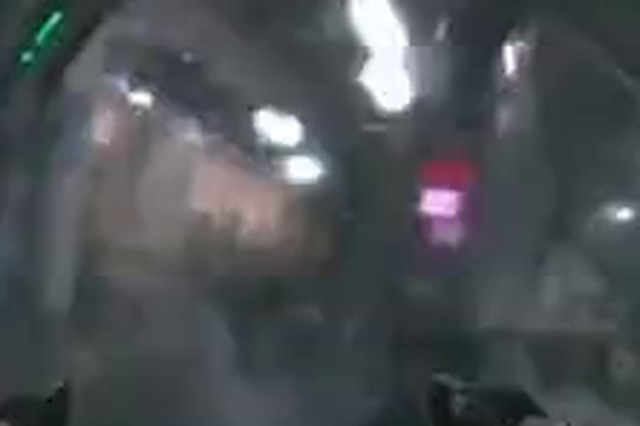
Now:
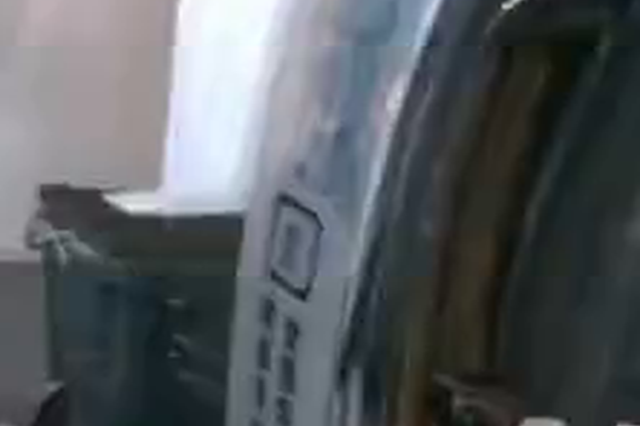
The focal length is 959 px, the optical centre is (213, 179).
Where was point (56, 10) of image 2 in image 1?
out of view
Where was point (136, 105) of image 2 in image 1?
out of view
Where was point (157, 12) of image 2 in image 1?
out of view
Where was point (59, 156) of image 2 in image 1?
out of view
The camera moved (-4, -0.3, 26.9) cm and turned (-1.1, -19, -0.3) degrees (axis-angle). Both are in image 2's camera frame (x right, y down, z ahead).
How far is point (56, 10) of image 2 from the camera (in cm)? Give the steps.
In image 1: out of view, so can't triangulate
Depth by eye ~ 320.8 cm
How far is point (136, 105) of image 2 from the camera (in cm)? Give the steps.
In image 1: out of view, so can't triangulate
Depth by eye ~ 336.6 cm
